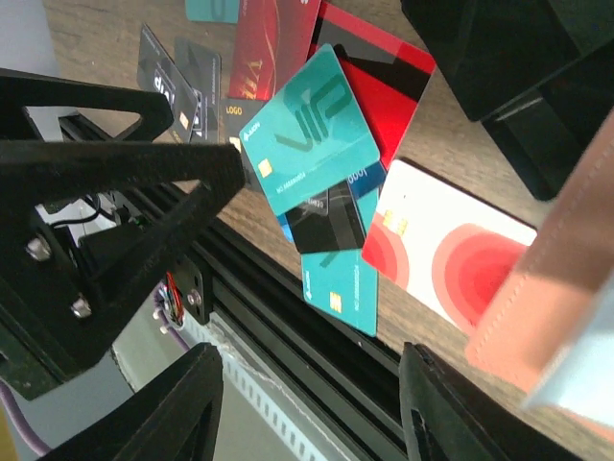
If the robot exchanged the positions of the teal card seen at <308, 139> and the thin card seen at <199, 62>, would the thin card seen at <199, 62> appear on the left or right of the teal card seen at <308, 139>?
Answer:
Right
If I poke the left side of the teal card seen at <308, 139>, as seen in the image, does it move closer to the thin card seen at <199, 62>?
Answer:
No
